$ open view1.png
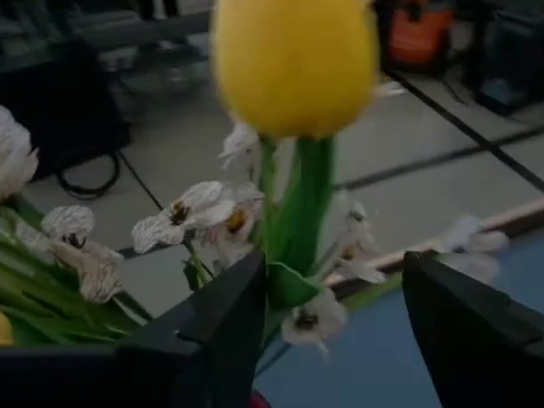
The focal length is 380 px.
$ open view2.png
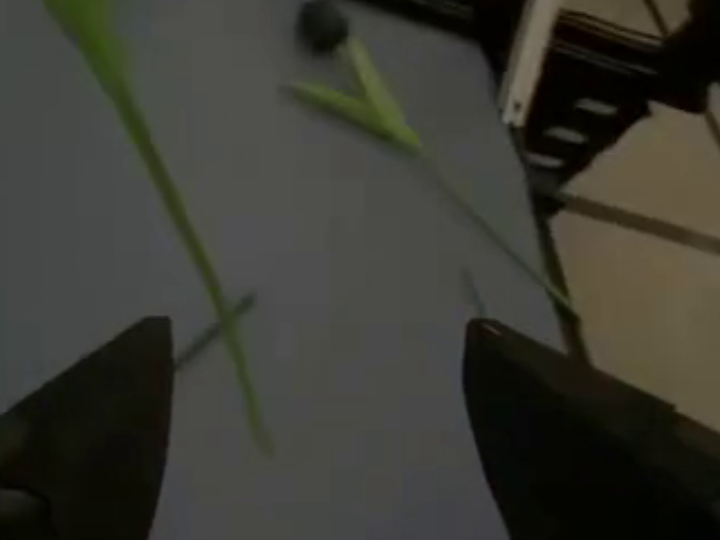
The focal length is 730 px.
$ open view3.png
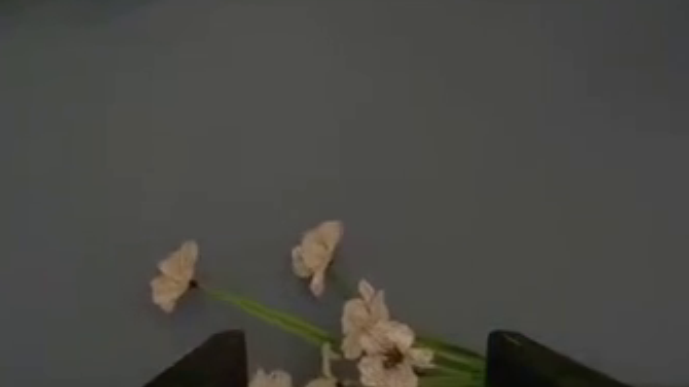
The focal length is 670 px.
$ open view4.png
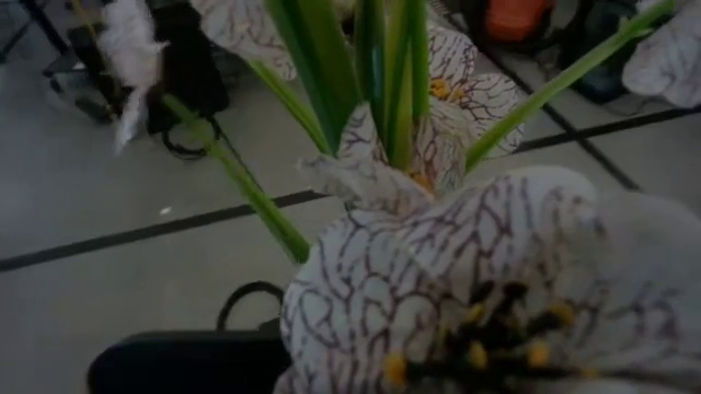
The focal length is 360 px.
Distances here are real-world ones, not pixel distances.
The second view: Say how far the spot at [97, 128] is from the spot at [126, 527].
Around 1.4 ft.
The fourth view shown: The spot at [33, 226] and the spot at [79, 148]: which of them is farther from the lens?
That would be the spot at [79, 148].
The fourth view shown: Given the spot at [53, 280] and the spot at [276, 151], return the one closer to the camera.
It's the spot at [53, 280].
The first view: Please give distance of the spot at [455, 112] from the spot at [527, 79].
~1.4 ft
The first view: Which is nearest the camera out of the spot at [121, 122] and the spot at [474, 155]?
I'd say the spot at [474, 155].
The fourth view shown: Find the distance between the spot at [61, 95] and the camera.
I'd say 8.1 ft.
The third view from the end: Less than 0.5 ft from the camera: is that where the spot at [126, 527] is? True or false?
true
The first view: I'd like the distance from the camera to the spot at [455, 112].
Around 7.6 ft.
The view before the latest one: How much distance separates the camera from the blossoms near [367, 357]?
0.9 ft or so.
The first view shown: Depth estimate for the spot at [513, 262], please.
Maybe 1.4 ft.
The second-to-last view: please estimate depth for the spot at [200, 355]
Roughly 0.3 ft from the viewpoint.
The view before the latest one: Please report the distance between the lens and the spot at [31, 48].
Maybe 1.1 ft.
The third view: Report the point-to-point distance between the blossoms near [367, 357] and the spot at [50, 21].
Best guess: 0.8 ft.
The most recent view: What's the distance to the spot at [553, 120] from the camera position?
6.8 ft from the camera.
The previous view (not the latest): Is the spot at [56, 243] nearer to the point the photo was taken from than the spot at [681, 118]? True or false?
true
